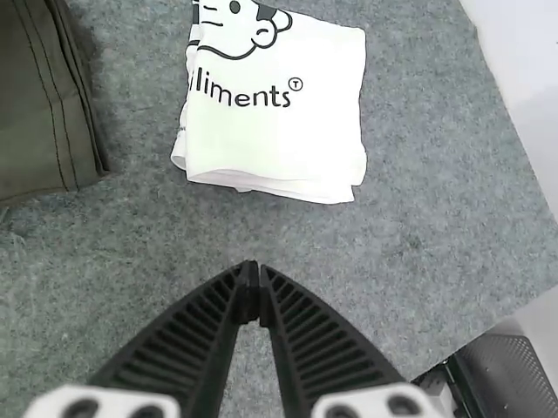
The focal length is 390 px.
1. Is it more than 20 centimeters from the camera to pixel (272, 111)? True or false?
true
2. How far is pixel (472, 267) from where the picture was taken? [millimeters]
380 millimeters
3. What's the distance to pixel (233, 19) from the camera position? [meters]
0.32 meters
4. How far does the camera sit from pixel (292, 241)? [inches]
12 inches
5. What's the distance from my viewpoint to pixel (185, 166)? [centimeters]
29 centimeters
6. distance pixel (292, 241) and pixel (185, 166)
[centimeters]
10 centimeters
